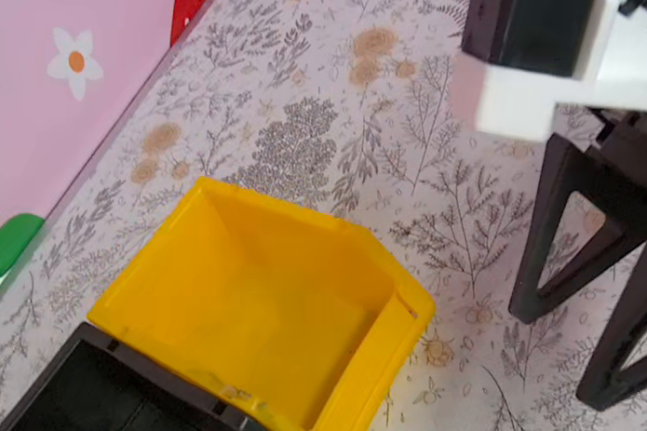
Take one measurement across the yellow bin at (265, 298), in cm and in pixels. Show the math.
Real size ≈ 18.2 cm
Edge pixels: (158, 230), (392, 382)
Apparent size = √((392 - 158)² + (382 - 230)²) = 279 px
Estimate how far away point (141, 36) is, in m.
0.66
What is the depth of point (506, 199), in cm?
44.5
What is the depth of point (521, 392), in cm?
36.8
